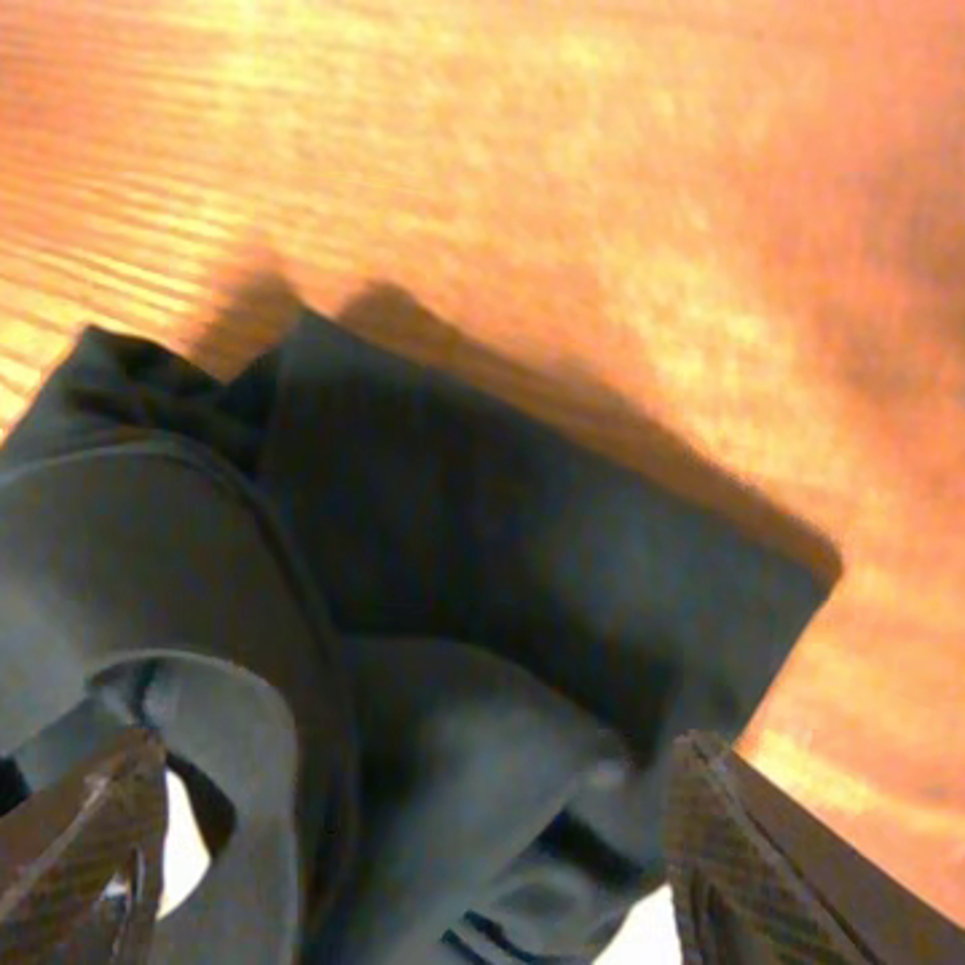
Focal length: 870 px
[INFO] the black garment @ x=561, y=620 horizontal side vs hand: right
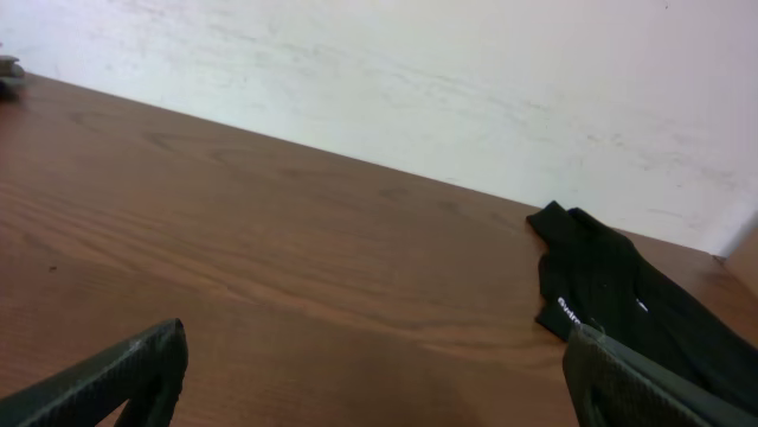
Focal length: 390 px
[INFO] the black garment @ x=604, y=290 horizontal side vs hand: right
